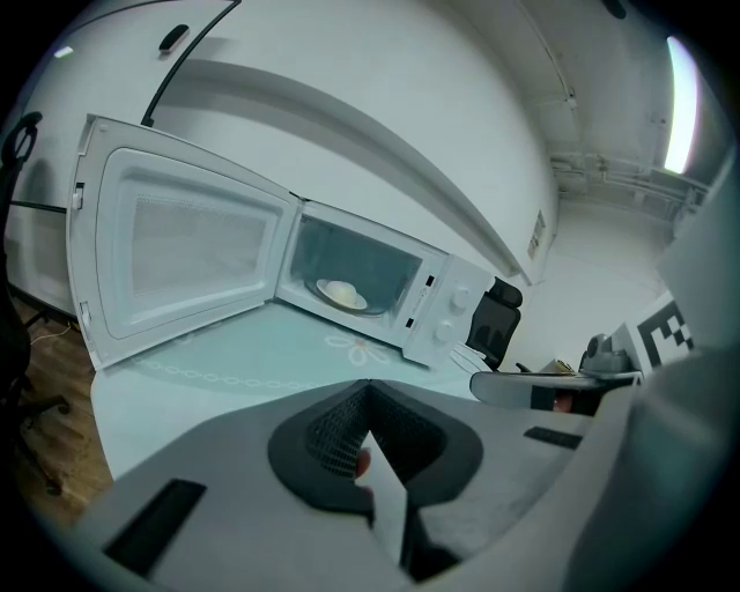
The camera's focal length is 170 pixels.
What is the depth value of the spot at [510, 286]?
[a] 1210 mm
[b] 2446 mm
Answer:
a
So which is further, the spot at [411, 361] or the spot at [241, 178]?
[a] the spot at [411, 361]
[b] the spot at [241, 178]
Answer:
a
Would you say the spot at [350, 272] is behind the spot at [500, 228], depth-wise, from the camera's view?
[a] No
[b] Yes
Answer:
a
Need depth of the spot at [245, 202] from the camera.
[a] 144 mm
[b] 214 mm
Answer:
b
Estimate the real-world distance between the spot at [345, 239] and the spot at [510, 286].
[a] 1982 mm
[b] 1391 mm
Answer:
b
